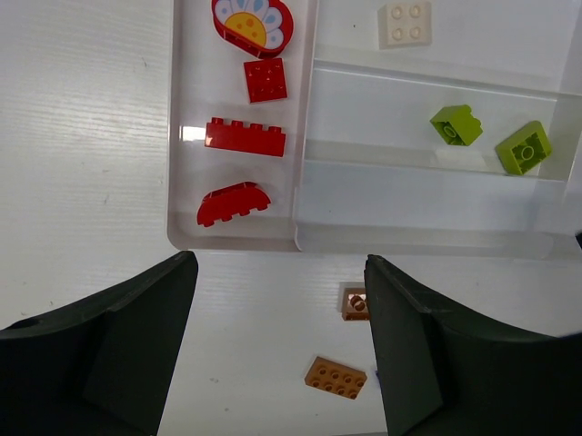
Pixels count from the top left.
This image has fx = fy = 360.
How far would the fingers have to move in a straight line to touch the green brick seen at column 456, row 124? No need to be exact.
About 10 inches

